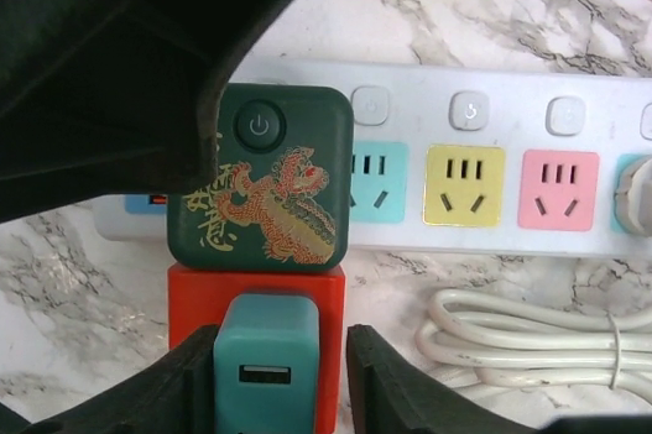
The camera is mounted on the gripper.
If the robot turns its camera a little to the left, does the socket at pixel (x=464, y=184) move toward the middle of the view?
no
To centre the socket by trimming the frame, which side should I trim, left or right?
left
